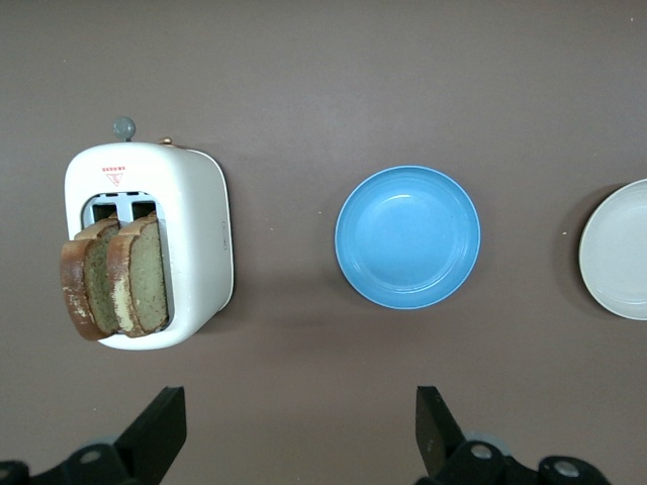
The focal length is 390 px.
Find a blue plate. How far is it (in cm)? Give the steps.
Pixel: (407, 232)
Opposite edges: (336, 237), (479, 237)
Apparent size = 479 - 336 = 143 px
Physical size: about 19.7 cm
Distance = focal length * physical size / apparent size = 390 * 19.7 / 143 = 53.7 cm
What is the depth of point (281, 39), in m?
0.523
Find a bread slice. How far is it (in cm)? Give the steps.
Pixel: (84, 277)
Opposite edges: (89, 226), (89, 340)
Apparent size = 340 - 226 = 114 px
Physical size: about 10.5 cm
Distance = focal length * physical size / apparent size = 390 * 10.5 / 114 = 35.9 cm
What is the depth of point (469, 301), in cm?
57.1
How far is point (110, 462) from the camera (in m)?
0.101
